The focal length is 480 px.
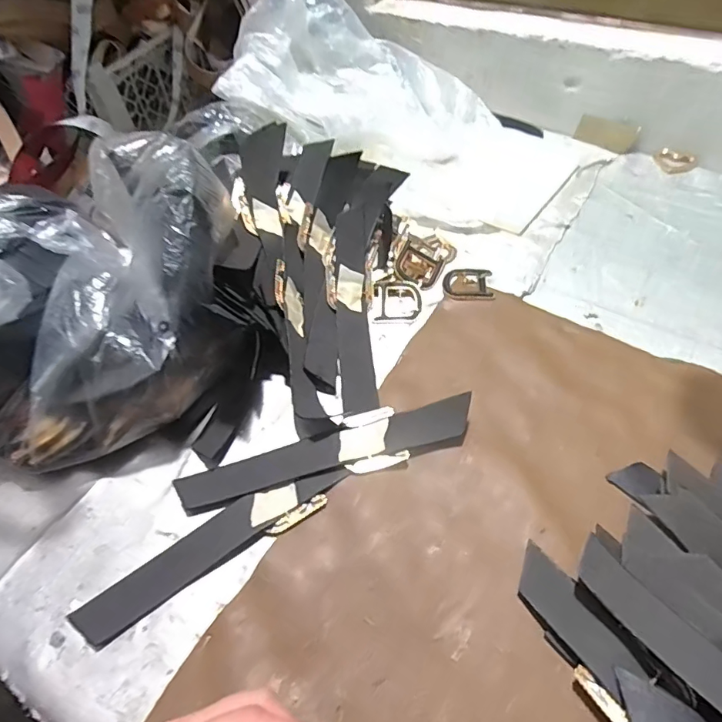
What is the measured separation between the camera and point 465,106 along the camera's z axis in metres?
0.620

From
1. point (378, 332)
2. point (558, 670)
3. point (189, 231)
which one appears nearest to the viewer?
point (558, 670)

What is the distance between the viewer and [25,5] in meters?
0.566

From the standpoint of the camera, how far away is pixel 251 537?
1.094 ft

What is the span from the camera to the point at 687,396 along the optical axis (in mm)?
398

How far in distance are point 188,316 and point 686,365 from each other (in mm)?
413

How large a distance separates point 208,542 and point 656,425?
1.167 feet

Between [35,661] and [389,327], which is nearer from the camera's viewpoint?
[35,661]

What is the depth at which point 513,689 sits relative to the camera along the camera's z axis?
27.9cm

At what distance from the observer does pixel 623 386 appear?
0.412 m

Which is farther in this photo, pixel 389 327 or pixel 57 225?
pixel 389 327

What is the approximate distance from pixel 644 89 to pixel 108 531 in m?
0.729

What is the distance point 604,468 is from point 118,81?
67.0 centimetres

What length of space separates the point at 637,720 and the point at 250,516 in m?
0.253

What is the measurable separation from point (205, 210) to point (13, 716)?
69.3 centimetres

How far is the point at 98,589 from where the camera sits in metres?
0.322

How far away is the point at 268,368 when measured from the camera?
42.5 cm

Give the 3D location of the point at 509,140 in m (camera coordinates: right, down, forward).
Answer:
(0.190, -0.281, 0.613)

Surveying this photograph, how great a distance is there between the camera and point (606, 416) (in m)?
0.398

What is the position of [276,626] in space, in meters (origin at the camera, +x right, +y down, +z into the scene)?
(-0.053, 0.166, 0.300)

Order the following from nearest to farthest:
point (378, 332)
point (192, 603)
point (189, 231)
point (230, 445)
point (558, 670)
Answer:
1. point (558, 670)
2. point (192, 603)
3. point (189, 231)
4. point (230, 445)
5. point (378, 332)

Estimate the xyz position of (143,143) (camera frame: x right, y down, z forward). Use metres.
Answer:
(-0.171, -0.171, 0.378)

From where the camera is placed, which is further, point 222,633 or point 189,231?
point 189,231
